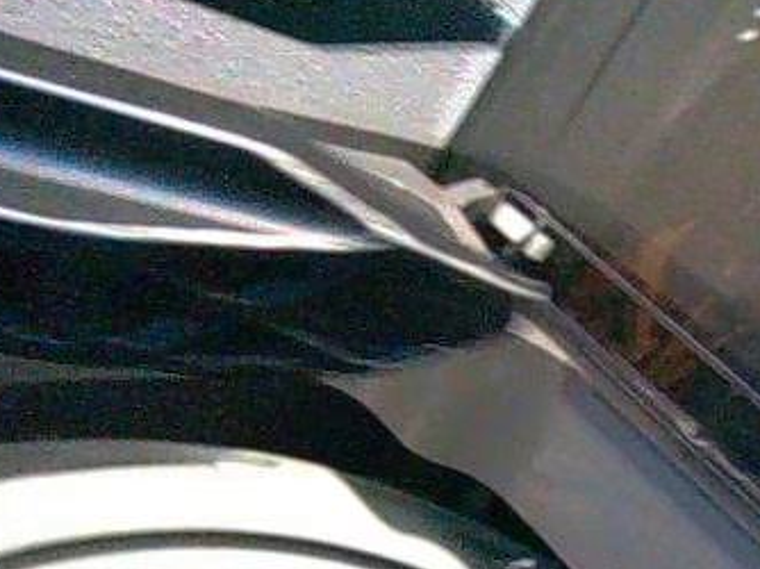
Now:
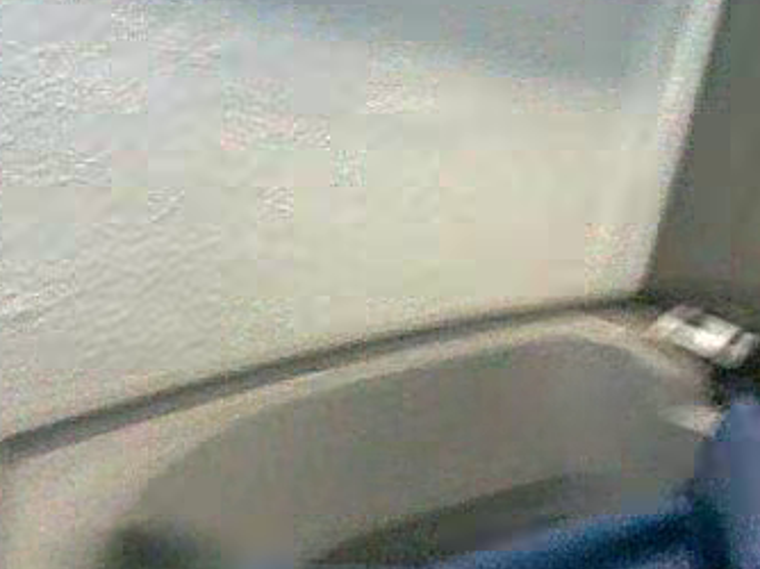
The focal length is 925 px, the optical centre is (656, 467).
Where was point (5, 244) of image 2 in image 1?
out of view
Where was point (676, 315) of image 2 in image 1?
[486, 187]
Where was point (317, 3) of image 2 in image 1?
out of view
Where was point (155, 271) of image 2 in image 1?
out of view
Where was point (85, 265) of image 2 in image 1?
out of view
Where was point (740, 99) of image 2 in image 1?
out of view
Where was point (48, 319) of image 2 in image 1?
out of view
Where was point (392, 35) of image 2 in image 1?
out of view
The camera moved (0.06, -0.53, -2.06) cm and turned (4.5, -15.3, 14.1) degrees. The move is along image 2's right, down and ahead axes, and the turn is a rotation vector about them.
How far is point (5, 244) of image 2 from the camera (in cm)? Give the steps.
Match in image 1: out of view, so can't triangulate
Depth ≈ 37.9 cm
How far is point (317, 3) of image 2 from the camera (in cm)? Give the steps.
Match in image 1: out of view, so can't triangulate
Depth ≈ 43.3 cm
